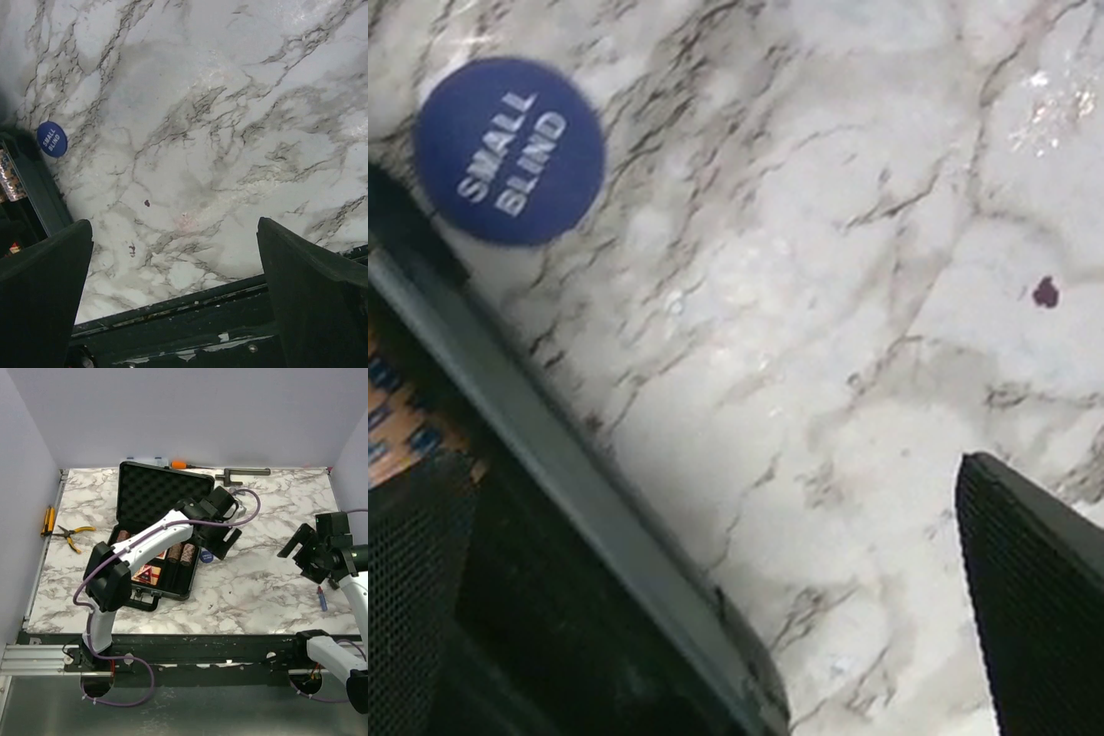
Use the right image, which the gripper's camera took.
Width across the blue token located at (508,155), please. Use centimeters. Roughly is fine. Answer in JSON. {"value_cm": 5}
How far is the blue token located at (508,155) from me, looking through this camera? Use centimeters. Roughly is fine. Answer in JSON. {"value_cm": 25}
